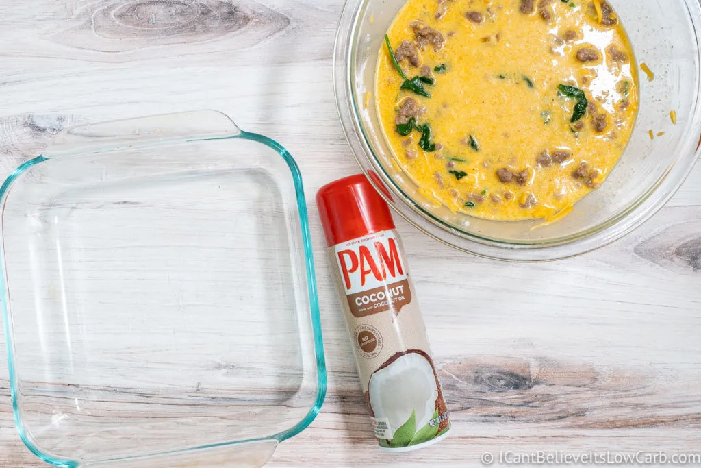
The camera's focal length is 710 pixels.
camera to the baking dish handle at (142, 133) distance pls Roughly 0.533 meters.
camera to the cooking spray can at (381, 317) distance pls Roughly 0.489 meters.
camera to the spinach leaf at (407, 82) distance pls Roughly 0.494 meters.
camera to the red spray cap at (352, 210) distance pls Roughly 0.481 meters.
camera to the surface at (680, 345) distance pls Roughly 0.538 meters.
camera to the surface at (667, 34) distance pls Roughly 0.502 meters.
